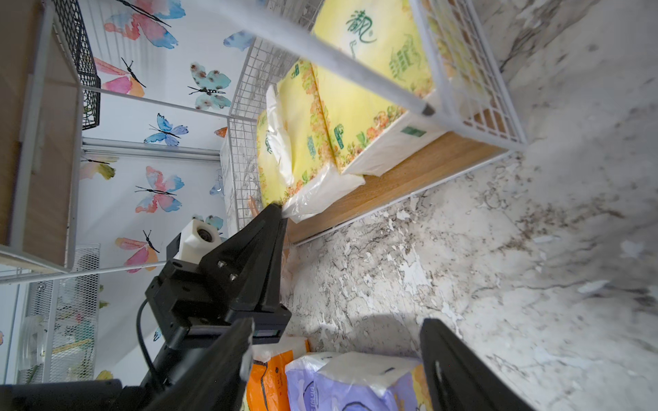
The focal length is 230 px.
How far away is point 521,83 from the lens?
0.130 m

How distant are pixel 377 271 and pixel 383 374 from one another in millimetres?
78

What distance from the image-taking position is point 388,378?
16.5 cm

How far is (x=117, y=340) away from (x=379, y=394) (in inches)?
28.24

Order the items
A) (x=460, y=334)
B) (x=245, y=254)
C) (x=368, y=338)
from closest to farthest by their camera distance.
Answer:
1. (x=460, y=334)
2. (x=245, y=254)
3. (x=368, y=338)

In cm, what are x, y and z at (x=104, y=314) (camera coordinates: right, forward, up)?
(-56.1, 56.7, -25.4)

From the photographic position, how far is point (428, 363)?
0.085 m

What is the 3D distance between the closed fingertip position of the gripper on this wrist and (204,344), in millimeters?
102

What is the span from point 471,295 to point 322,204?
4.81 inches

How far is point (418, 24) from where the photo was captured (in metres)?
0.097

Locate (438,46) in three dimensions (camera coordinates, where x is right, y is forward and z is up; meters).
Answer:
(0.046, 0.098, 0.063)

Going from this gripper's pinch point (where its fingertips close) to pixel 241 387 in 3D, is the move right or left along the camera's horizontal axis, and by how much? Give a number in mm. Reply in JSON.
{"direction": "left", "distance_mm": 38}

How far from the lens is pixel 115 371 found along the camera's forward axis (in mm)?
549

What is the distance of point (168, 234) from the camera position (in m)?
0.696

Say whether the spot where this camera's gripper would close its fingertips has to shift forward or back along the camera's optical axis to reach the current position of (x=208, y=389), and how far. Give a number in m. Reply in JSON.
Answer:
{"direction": "back", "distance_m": 0.022}

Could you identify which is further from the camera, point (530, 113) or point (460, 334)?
point (460, 334)

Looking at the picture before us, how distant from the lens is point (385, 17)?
12.3 centimetres

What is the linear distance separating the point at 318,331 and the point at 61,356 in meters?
0.486

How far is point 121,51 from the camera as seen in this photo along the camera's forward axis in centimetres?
47.6

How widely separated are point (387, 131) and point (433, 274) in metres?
0.112

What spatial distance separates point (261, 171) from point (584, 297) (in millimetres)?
244

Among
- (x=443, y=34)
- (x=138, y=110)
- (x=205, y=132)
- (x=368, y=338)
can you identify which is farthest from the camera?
(x=205, y=132)

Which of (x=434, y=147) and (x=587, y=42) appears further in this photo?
(x=434, y=147)

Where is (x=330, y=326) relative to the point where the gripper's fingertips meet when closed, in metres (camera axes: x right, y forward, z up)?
(-0.001, 0.192, -0.092)

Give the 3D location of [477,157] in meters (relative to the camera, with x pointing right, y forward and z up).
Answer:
(0.094, 0.147, 0.028)

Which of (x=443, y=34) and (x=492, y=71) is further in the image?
(x=492, y=71)

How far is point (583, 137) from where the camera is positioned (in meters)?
0.112
